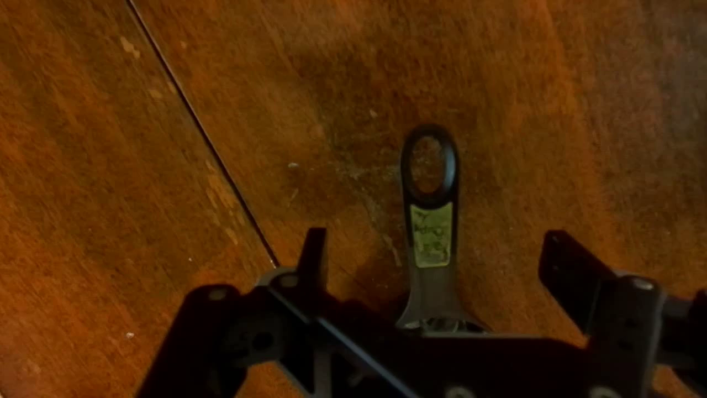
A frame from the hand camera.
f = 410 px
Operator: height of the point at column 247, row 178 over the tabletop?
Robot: 0.000 m
